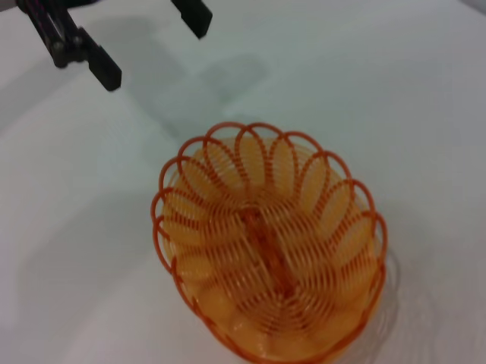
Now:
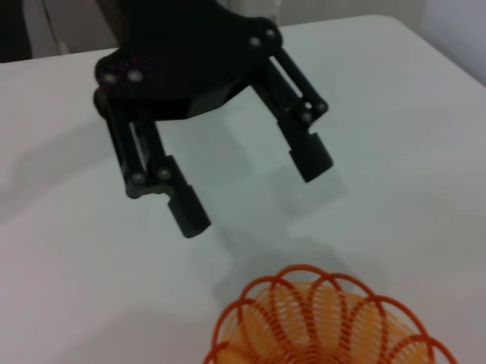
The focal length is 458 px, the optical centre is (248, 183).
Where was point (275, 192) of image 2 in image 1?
[210, 89]
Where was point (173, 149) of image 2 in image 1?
hidden
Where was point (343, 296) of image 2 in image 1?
[261, 140]
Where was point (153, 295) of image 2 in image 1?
[118, 185]
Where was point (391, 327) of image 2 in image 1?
[298, 154]
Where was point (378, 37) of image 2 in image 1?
out of view
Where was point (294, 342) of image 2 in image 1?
[231, 187]
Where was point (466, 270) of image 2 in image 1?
[374, 115]
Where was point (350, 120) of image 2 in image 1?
[271, 18]
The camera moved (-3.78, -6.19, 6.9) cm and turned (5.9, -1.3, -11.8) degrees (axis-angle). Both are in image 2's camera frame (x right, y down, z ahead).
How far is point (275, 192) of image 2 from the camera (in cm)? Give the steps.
Match in image 1: (210, 89)
Lens distortion: small
With the camera's turn undone = (210, 89) rotated by (-5.9, 1.3, 11.8) degrees = (236, 132)
Shift in y = 132 − 192 = -60 px
Pixels from centre = 132 − 183 = -51 px
Depth = (focal length × move down − pixels from centre × move ahead) / shift = (458 × (-6.19) − (-51) × 6.9) / (-60) = (-2835.02 − (-351.9)) / (-60) = -2483.12 / (-60) = 41.4 cm
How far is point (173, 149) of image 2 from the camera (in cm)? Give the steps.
Match in image 1: hidden, so can't triangulate
Depth by eye ≈ 46.3 cm
